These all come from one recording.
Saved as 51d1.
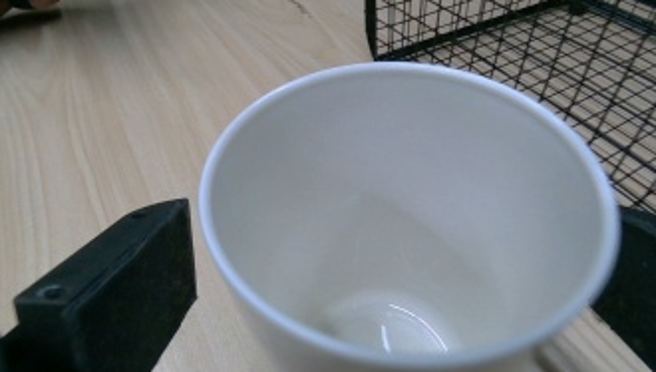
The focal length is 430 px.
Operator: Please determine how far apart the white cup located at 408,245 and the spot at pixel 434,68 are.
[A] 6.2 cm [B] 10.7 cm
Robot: A
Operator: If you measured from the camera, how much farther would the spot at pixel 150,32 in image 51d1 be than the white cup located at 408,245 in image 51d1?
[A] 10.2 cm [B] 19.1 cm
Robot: B
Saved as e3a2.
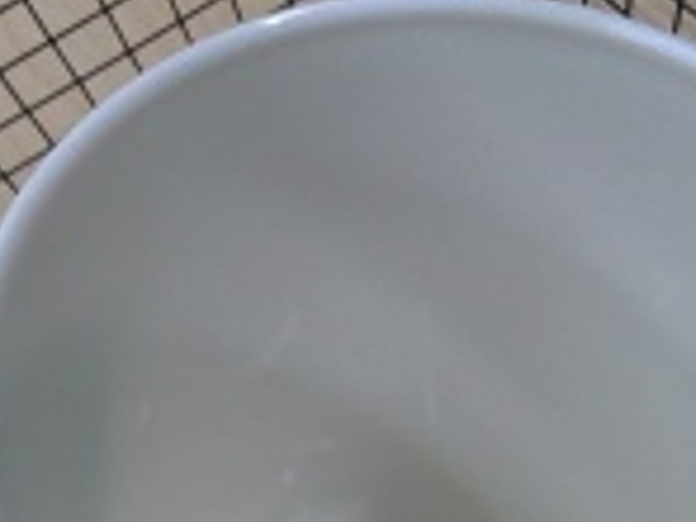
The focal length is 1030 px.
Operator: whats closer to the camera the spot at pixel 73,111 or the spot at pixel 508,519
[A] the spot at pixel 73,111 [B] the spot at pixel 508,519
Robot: B
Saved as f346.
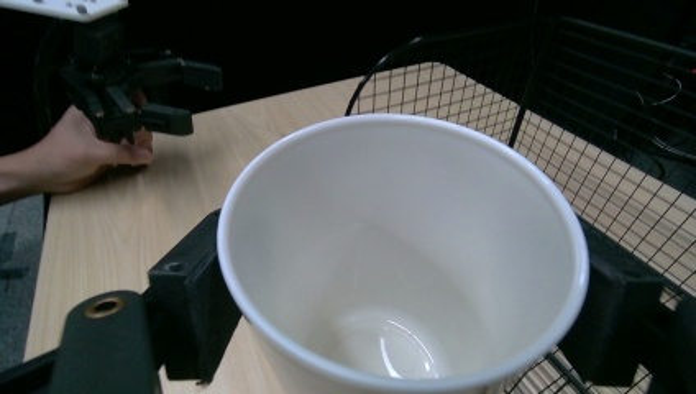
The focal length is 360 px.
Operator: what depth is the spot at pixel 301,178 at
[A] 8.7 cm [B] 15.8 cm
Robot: A
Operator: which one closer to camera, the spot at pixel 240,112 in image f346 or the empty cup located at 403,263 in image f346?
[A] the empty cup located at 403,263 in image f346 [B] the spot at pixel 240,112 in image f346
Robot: A
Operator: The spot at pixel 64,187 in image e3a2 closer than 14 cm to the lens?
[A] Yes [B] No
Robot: A
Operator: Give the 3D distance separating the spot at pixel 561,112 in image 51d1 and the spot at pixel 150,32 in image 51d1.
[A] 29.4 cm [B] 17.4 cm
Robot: A
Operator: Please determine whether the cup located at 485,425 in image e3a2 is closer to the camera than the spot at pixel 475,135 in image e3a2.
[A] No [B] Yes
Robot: A
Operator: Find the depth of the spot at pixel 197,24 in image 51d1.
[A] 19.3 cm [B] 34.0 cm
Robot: B
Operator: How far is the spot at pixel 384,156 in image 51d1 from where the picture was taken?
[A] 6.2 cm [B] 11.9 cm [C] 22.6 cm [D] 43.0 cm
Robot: B
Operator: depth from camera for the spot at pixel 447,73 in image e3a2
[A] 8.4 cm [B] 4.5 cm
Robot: A
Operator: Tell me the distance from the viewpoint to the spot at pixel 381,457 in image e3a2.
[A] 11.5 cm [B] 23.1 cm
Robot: A
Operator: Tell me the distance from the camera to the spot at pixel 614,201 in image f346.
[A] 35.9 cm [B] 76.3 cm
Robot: A
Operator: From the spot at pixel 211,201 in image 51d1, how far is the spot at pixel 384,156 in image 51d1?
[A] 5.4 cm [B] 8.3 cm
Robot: A
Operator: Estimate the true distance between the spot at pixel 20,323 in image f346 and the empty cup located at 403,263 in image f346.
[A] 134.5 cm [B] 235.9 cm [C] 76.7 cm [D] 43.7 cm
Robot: A
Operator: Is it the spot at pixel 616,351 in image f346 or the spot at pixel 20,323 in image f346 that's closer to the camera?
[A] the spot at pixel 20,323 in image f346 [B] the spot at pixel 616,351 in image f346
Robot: B
